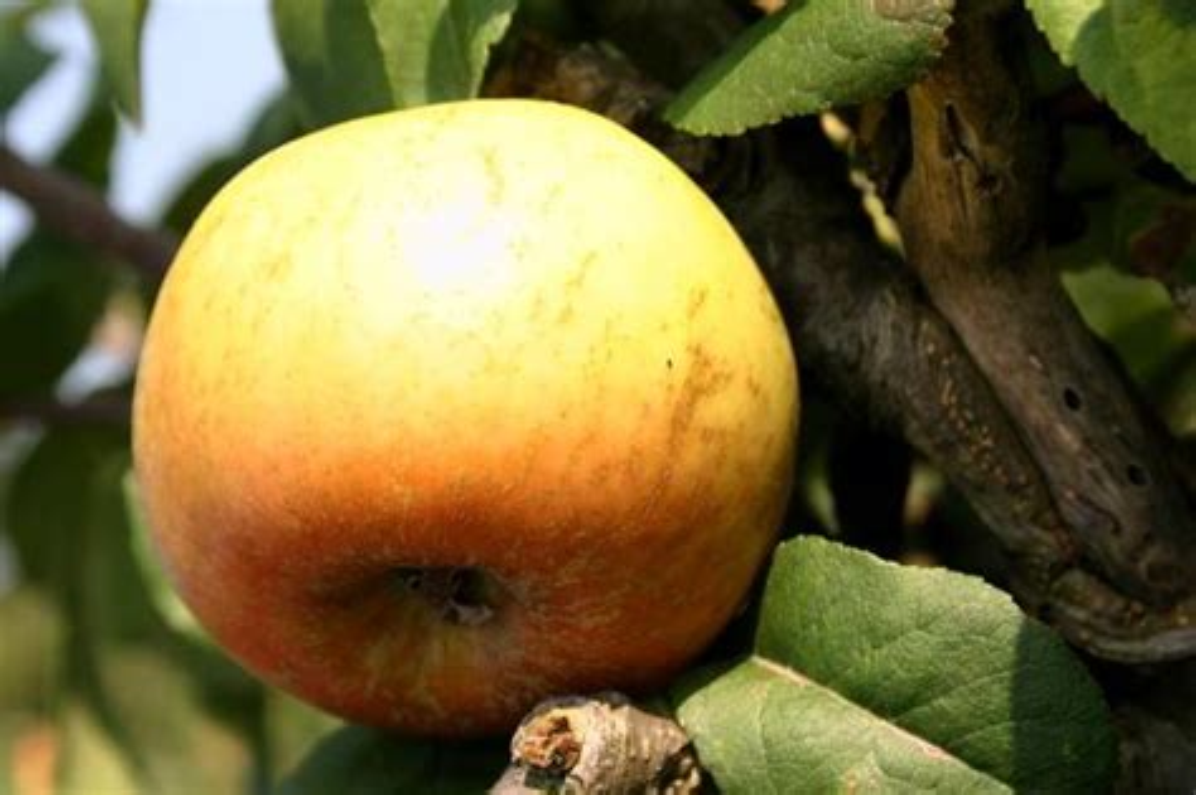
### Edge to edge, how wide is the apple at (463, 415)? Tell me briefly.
The real width of the apple at (463, 415) is roughly 7.8 cm.

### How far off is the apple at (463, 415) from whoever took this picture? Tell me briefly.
The apple at (463, 415) appears at a camera distance of 39.3 cm.

